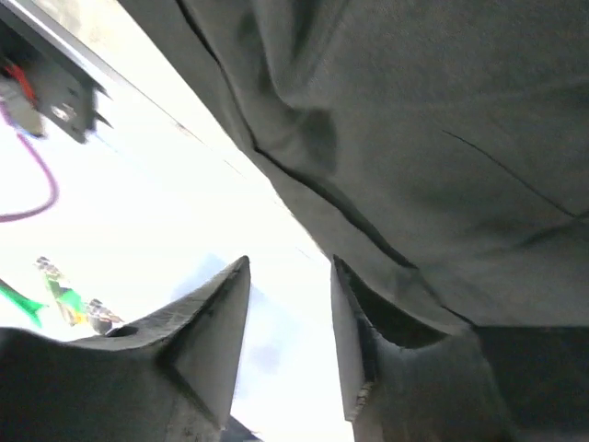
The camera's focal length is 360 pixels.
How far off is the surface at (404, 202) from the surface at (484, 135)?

approximately 0.053 metres

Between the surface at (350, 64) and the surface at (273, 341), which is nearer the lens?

the surface at (350, 64)

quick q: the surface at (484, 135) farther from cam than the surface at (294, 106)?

no

